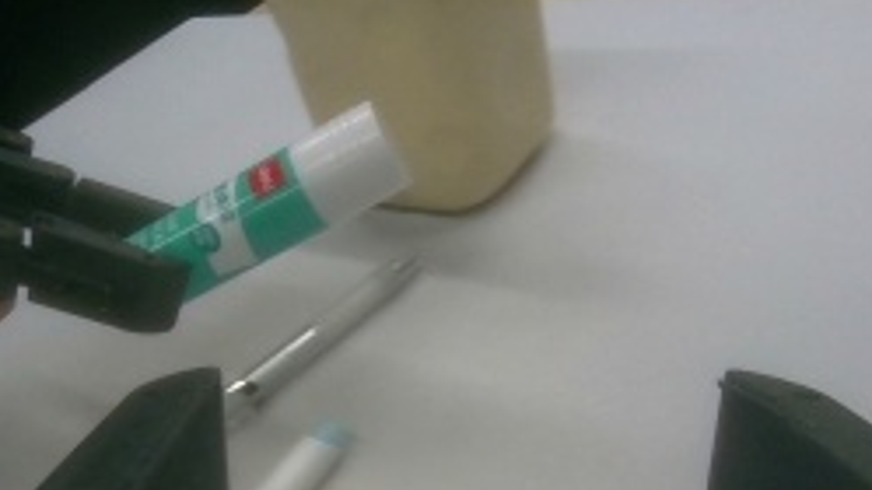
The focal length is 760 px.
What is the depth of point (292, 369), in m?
0.273
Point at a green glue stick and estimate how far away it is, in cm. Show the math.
Position in the image: (334, 176)
Endpoints: (180, 261), (387, 143)
Size in the image = sqrt((387 - 180)**2 + (261 - 143)**2) = 238 px
Actual size ~ 6.6 cm
Distance = focal length * actual size / size in the image = 760 * 6.6 / 238 = 21.1 cm
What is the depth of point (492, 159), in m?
0.301
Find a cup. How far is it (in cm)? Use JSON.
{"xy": [407, 19], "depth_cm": 25.8}
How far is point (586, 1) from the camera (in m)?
0.447
